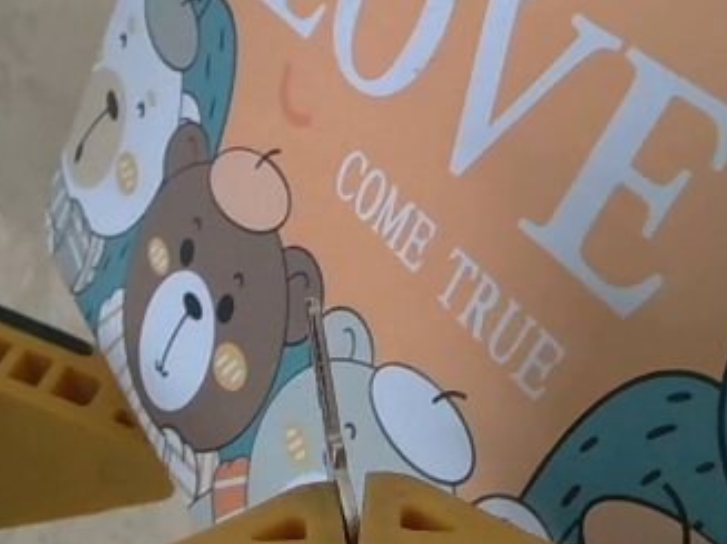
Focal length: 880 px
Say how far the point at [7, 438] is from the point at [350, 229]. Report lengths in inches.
Approx. 5.0 inches

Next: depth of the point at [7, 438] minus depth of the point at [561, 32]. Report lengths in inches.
Approx. 4.4 inches

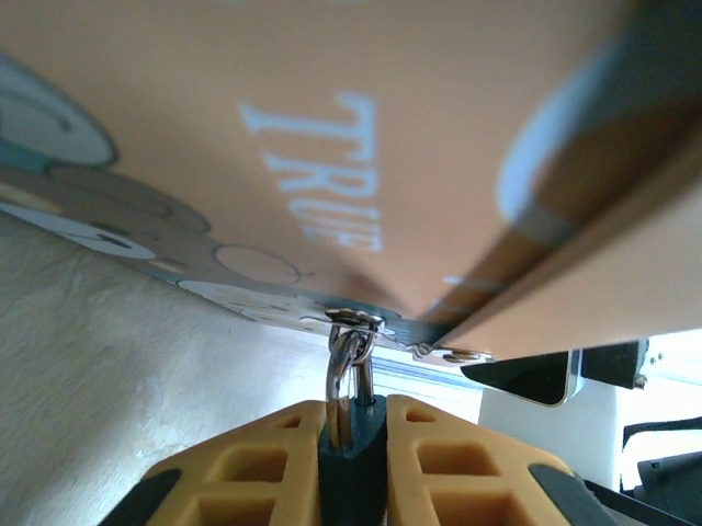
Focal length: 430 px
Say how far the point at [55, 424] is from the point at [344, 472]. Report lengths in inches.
Approx. 1.9 inches

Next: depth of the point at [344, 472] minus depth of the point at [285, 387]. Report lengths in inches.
Approx. -5.9 inches

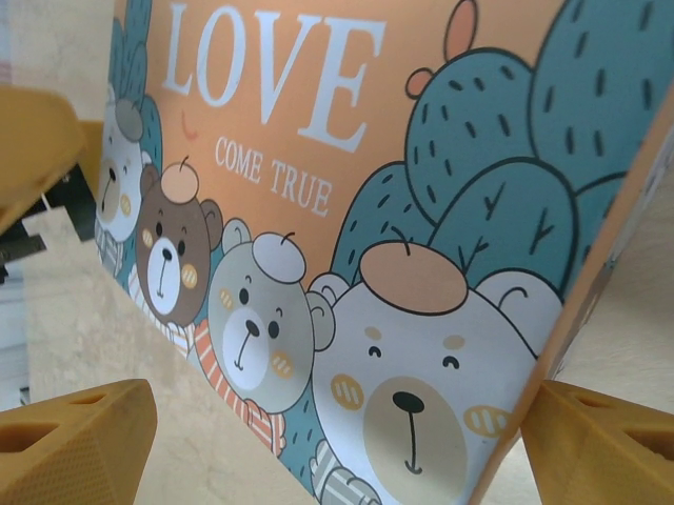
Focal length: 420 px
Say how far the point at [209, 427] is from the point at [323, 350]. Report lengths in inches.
Approx. 8.5 inches

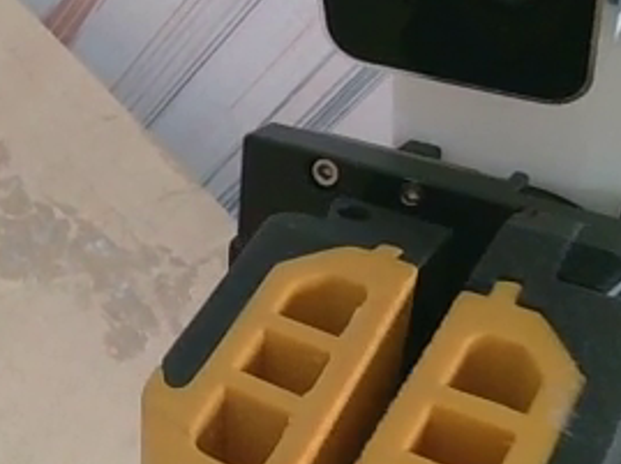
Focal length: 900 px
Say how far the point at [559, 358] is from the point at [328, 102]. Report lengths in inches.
Approx. 25.9 inches

